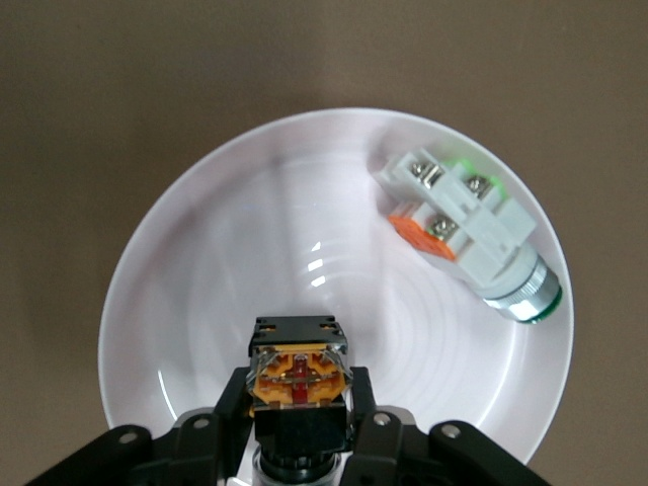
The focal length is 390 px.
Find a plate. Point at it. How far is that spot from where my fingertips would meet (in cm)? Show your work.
Where the fingertips would meet: at (300, 387), depth ≈ 16.4 cm
Plate: at (273, 228), depth ≈ 15.2 cm
Ahead = object depth − fingertip depth = 15.2 − 16.4 = -1.2 cm
Right of the fingertips ≈ -1.0 cm
Down from the fingertips ≈ -6.6 cm
Straight-line distance = √(ahead² + right² + down²) = √((-1.2)² + (-1.0)² + (-6.6)²) = 6.8 cm
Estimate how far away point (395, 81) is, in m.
0.155
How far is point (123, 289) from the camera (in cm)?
13.7
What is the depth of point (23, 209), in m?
0.139
